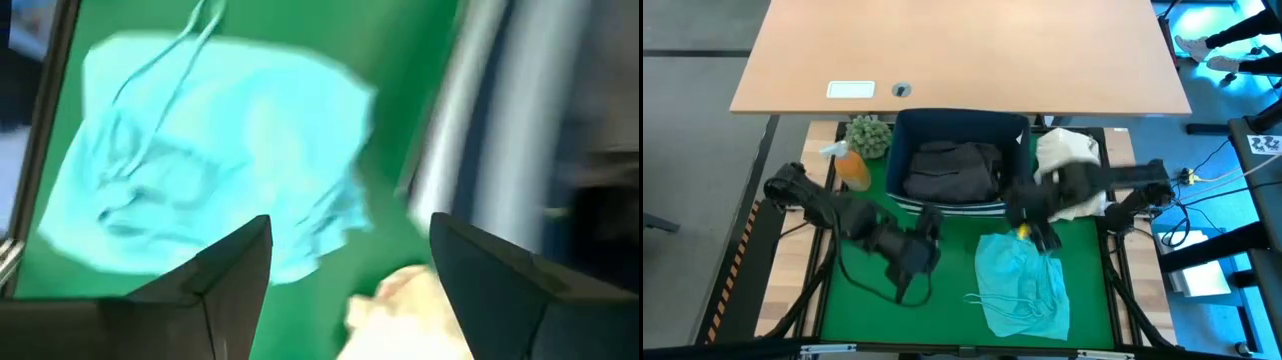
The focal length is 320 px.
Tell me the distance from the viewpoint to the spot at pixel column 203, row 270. 6.8 cm
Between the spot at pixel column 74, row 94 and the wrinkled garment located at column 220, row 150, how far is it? 18.7 cm
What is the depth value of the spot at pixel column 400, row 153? 37.1 cm
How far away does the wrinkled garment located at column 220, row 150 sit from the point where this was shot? 30.9 cm
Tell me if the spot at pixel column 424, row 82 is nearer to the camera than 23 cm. No
